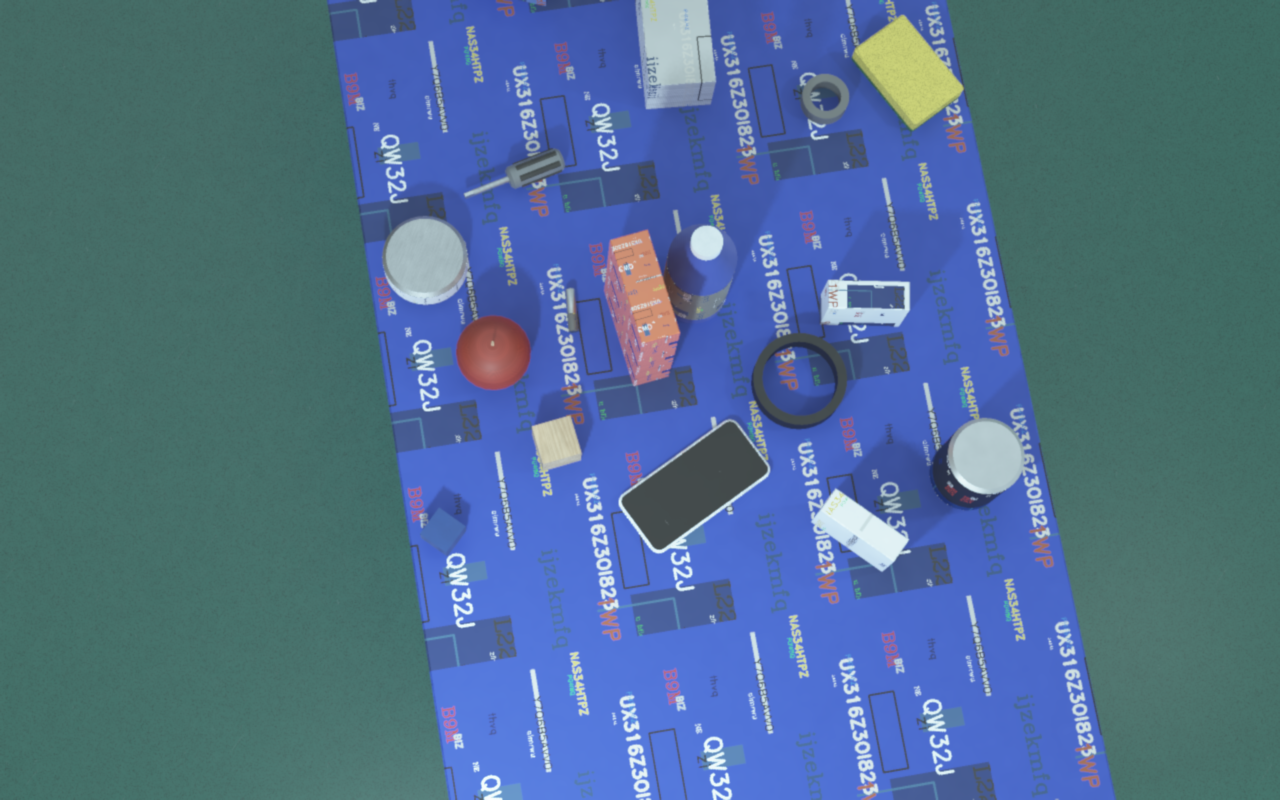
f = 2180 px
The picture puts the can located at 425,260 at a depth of 2.19 meters.
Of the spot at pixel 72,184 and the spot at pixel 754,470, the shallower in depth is the spot at pixel 754,470.
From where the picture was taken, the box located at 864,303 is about 2.16 meters away.
